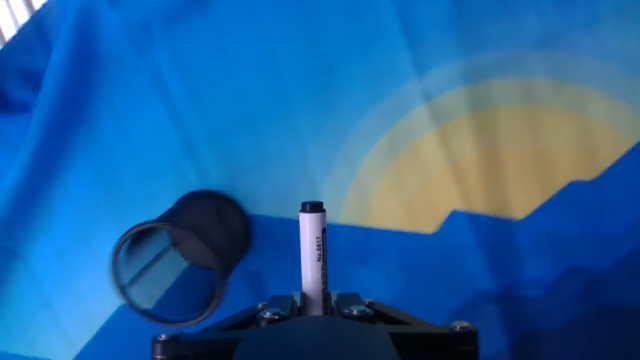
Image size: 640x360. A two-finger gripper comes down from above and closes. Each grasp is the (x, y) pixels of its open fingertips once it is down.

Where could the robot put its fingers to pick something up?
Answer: [[165, 188], [179, 240]]

